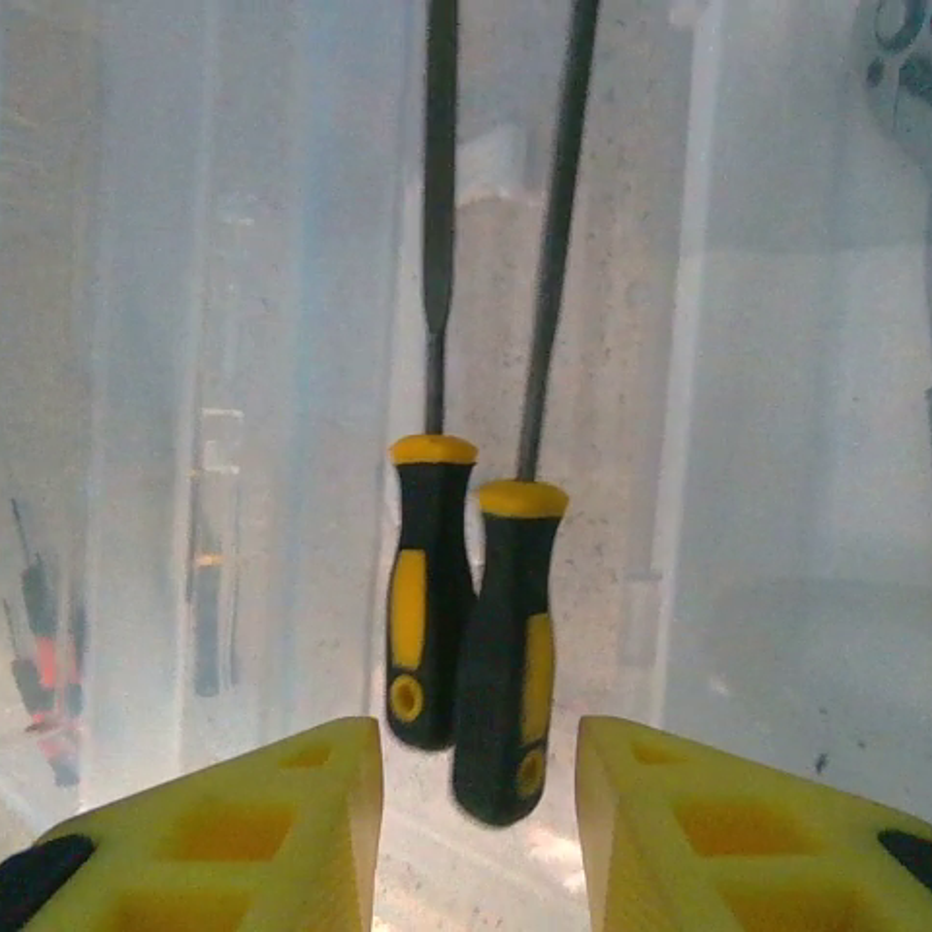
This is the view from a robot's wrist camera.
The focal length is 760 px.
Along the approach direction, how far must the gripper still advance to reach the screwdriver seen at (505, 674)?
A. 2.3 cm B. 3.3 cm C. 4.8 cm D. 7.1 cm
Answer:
B.
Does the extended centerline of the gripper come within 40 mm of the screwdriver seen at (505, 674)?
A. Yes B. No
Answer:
A.
